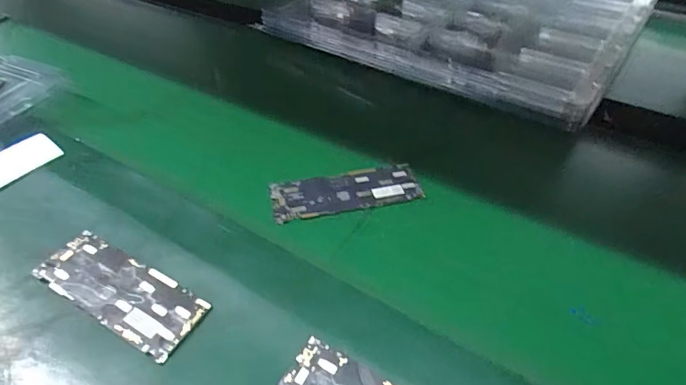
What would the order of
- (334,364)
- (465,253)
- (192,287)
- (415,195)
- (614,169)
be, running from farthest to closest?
(614,169), (415,195), (465,253), (192,287), (334,364)

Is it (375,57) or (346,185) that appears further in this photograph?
(375,57)

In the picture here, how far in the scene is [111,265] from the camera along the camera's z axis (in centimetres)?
30.1

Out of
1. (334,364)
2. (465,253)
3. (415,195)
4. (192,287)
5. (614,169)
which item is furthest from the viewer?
(614,169)

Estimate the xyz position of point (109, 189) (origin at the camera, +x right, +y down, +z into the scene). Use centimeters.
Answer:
(-19.4, -0.3, 35.5)

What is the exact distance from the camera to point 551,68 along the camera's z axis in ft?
1.406

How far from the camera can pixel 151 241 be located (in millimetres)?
315

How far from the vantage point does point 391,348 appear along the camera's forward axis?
251 millimetres

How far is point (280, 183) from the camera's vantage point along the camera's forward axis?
1.209 ft

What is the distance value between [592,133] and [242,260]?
341 millimetres

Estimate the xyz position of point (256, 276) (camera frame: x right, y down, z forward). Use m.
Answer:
(-0.060, 0.058, 0.296)

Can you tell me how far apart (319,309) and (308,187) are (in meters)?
0.121

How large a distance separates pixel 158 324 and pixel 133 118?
0.909 feet

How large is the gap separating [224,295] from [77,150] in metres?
0.223

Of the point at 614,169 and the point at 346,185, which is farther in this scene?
the point at 614,169

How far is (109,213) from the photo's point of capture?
1.107ft

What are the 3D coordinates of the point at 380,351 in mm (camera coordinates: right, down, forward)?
(22, 93, 250)

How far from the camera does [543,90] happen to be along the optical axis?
414 mm

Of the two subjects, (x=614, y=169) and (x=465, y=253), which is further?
(x=614, y=169)

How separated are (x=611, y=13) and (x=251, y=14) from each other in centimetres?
47.5

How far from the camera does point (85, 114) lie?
455mm

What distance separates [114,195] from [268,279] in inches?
6.22

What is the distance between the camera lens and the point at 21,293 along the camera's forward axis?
291 mm
